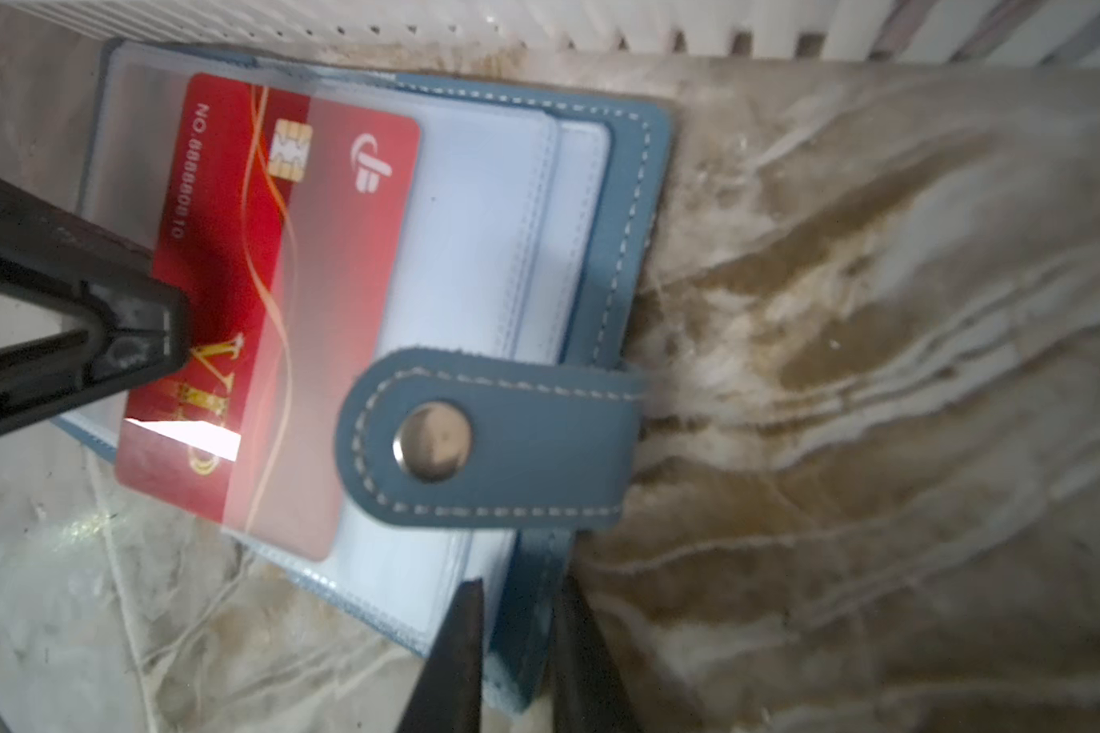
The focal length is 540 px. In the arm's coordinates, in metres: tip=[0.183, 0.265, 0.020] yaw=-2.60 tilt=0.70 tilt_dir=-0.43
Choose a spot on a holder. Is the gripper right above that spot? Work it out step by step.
Holder: pixel (634, 216)
Going straight down, the gripper lands at: (516, 604)
Error right in the image ≈ 0.022 m
Error up in the image ≈ 0.064 m
Image right, in the arm's axes = (cos(yaw), sin(yaw)) = (cos(-2.60), sin(-2.60)) = (-0.857, -0.516)
Image up, in the arm's axes = (-sin(yaw), cos(yaw)) = (0.516, -0.857)
Move = error right × image right + error up × image up = 0.022 × (-0.857, -0.516) + 0.064 × (0.516, -0.857) = (0.014, -0.066) m
New position = tip + move = (0.183, 0.265) + (0.014, -0.066) = (0.197, 0.199) m
Distance to move = √(0.014² + (-0.066)²) = 0.067 m
Lined up (within 0.02 m)? 0.067 ≥ 0.02, so no
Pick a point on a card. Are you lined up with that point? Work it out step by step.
Card: pixel (259, 290)
Going straight down, the gripper lands at: (516, 604)
Error right in the image ≈ -0.055 m
Error up in the image ≈ 0.054 m
Image right, in the arm's axes = (cos(yaw), sin(yaw)) = (cos(-2.60), sin(-2.60)) = (-0.857, -0.516)
Image up, in the arm's axes = (-sin(yaw), cos(yaw)) = (0.516, -0.857)
Move = error right × image right + error up × image up = -0.055 × (-0.857, -0.516) + 0.054 × (0.516, -0.857) = (0.075, -0.018) m
New position = tip + move = (0.183, 0.265) + (0.075, -0.018) = (0.258, 0.247) m
Distance to move = √(0.075² + (-0.018)²) = 0.077 m
Lined up (within 0.02 m)? 0.077 ≥ 0.02, so no
